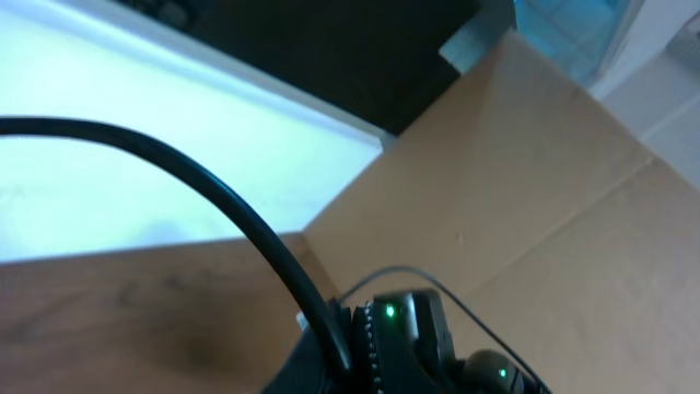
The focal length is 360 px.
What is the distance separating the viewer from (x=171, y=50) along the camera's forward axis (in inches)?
15.71

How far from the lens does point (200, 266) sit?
71.1cm

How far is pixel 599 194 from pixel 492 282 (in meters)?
0.294

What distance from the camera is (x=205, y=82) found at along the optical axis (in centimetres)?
45.3

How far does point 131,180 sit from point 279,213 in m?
0.422

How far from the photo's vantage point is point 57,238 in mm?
498

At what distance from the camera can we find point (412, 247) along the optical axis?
917 mm

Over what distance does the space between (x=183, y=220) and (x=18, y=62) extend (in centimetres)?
38.6

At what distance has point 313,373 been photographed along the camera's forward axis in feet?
0.199

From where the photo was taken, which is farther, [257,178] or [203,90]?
[257,178]

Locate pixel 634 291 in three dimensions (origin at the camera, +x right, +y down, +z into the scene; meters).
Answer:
(0.566, 0.189, 0.705)

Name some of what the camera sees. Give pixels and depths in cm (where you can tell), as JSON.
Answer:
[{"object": "thick black arm wire", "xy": [219, 197]}, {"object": "cardboard box", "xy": [525, 174], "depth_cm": 79.4}]

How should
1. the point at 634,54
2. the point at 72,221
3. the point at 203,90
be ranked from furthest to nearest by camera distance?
the point at 634,54, the point at 72,221, the point at 203,90

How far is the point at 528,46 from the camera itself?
0.789 meters

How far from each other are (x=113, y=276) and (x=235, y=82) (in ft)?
1.219

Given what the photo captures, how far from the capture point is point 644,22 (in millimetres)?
1647

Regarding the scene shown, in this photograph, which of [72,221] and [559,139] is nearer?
[72,221]

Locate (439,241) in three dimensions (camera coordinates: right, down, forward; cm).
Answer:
(21.5, 10.9, 88.5)
